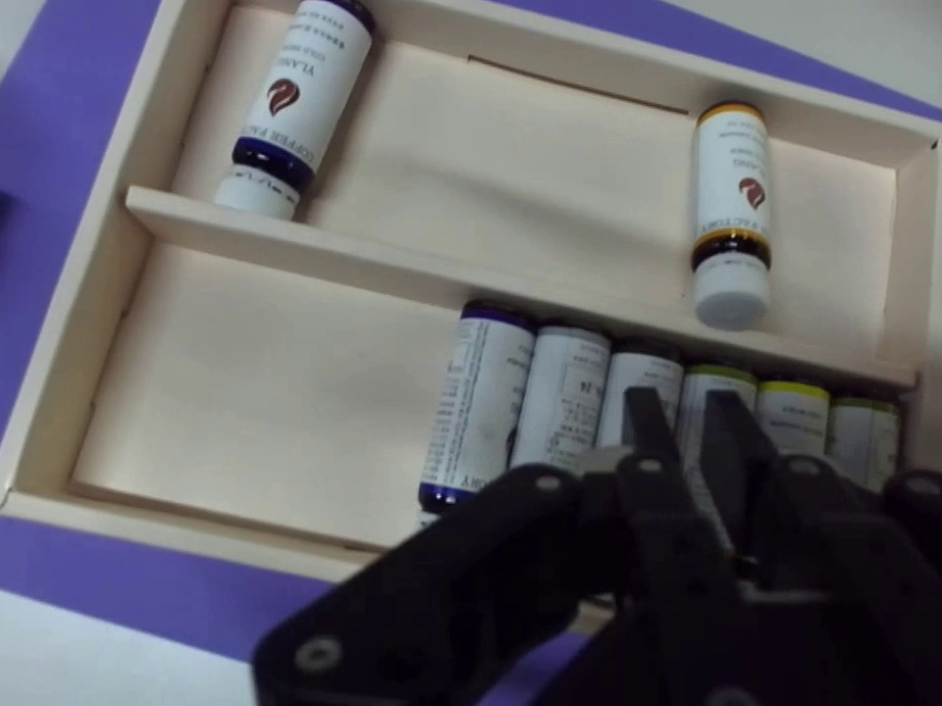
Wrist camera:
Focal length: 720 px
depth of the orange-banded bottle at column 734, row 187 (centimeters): 22
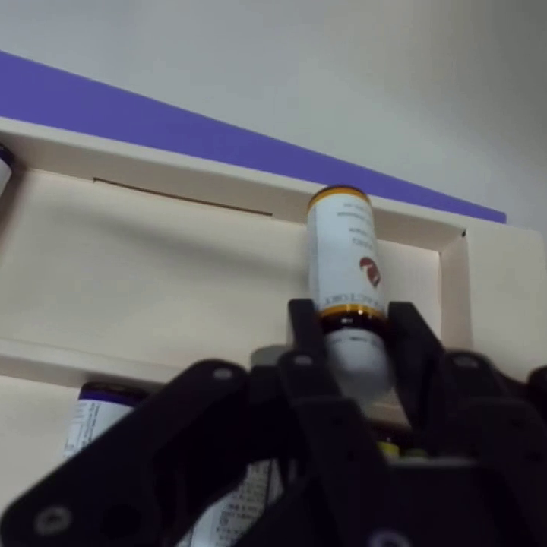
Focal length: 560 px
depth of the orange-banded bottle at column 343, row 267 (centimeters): 17
